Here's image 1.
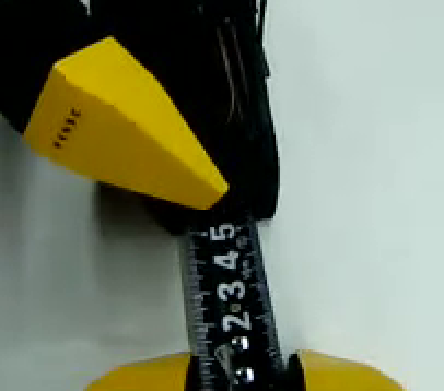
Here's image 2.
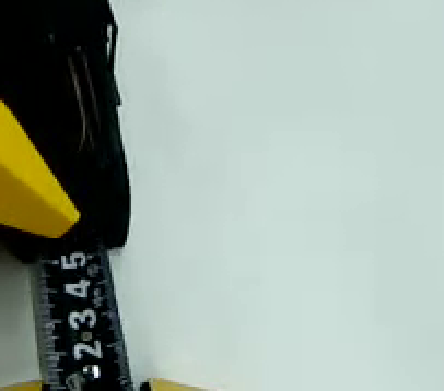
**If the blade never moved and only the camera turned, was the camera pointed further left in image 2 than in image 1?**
No

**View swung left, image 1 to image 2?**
No

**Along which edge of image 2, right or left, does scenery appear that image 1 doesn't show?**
Right

